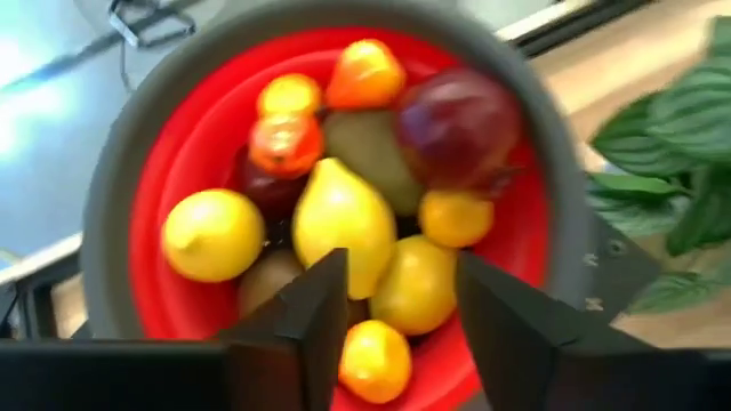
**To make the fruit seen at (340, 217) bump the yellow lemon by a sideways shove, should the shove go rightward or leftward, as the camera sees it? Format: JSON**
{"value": "leftward"}

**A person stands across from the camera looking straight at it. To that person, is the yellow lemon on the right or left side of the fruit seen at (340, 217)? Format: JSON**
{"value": "right"}

